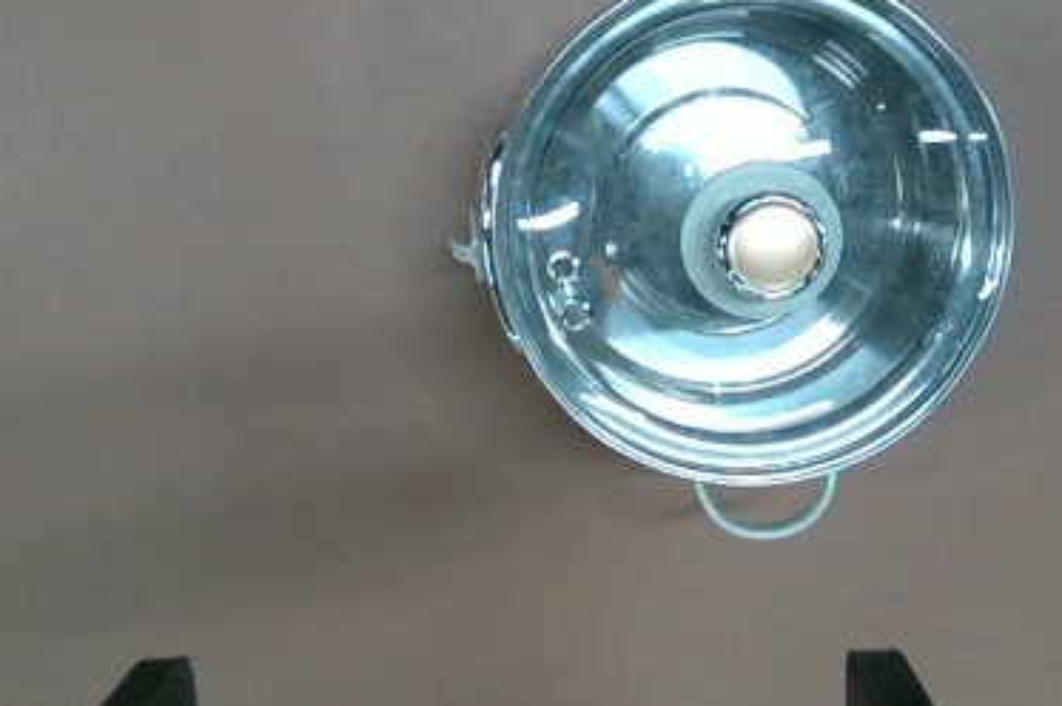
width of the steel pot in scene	0.24 meters.
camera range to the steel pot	0.46 meters.
